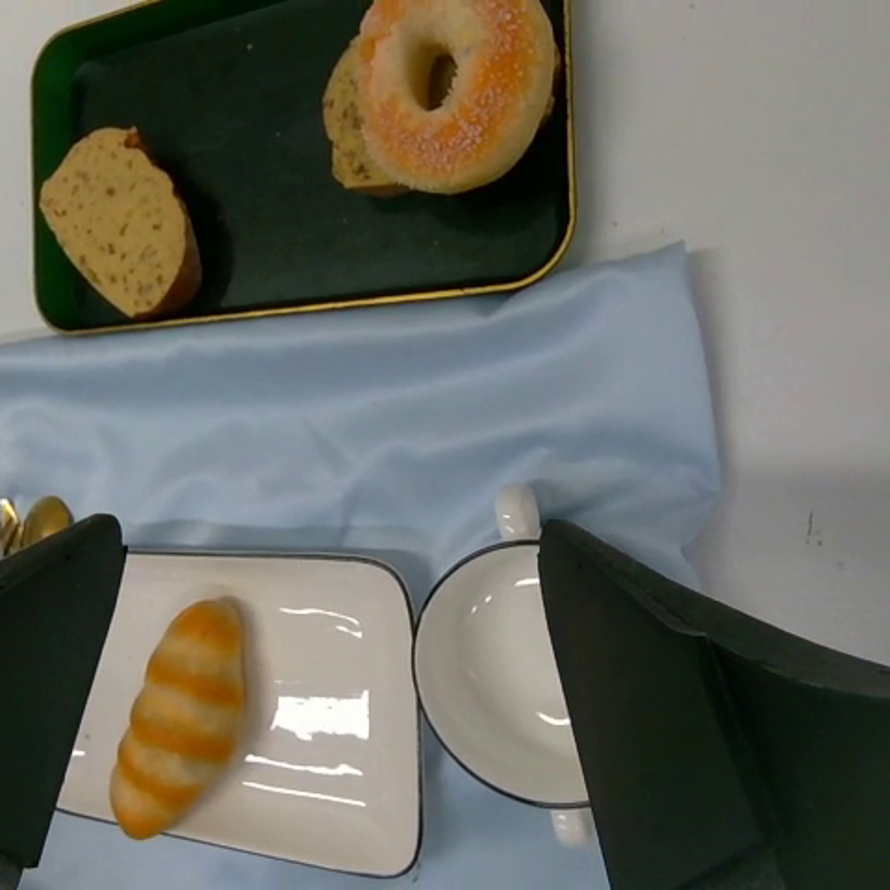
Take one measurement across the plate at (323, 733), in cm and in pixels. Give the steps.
Actual size ~ 16.0 cm
Opposite edges: (232, 849), (294, 557)
Size in pixels = sqrt((294 - 232)**2 + (849 - 557)**2) = 299 px
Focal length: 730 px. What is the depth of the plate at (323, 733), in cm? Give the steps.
Depth = focal length * actual size / size in pixels = 730 * 16.0 / 299 = 39.1 cm
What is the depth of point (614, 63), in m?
0.321
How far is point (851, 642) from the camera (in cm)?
29.0
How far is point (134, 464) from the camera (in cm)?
42.7
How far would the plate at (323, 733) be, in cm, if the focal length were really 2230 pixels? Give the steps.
Depth = focal length * actual size / size in pixels = 2230 * 16.0 / 299 = 119.3 cm
